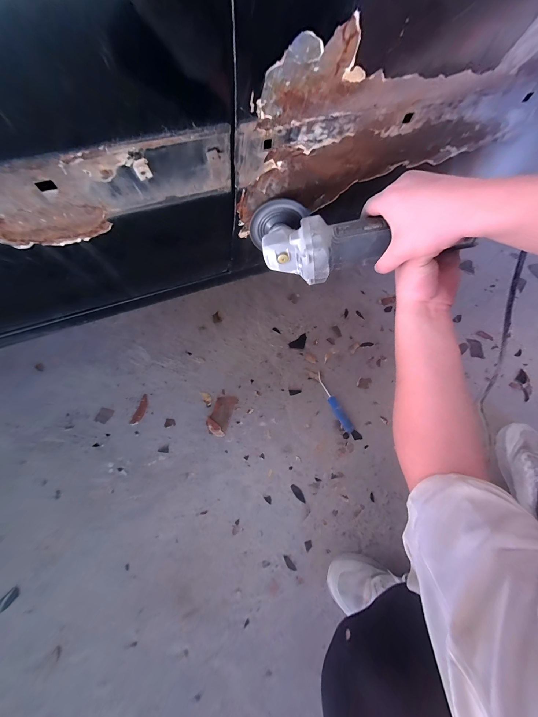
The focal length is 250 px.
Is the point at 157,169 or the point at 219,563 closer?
the point at 157,169

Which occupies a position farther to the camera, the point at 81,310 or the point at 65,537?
the point at 65,537

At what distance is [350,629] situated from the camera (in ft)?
0.727

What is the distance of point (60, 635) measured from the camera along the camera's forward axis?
544 millimetres

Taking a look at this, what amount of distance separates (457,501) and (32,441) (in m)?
0.927

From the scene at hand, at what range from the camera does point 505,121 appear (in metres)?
0.368

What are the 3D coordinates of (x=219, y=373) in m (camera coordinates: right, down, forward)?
(-0.146, 0.045, 0.731)

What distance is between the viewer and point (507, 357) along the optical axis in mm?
749

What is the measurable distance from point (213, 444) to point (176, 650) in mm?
398

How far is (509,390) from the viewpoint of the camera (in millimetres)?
715

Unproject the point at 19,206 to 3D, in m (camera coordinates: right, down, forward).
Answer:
(-0.252, -0.154, 0.251)

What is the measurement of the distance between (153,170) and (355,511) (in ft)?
2.405

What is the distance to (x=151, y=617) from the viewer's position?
1.789 feet

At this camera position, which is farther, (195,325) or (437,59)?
(195,325)

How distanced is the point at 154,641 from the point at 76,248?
2.632 feet

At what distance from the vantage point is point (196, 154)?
266 mm

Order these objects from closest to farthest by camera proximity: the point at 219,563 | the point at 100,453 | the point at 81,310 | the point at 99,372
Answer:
the point at 81,310, the point at 219,563, the point at 100,453, the point at 99,372

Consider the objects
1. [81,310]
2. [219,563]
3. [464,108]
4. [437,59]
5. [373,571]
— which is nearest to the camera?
[437,59]

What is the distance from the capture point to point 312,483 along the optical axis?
62.0cm

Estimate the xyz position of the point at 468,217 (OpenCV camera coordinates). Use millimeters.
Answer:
(196, -139, 245)

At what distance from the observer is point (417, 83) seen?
0.273 m

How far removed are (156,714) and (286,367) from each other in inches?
31.84

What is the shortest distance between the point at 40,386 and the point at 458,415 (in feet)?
3.210
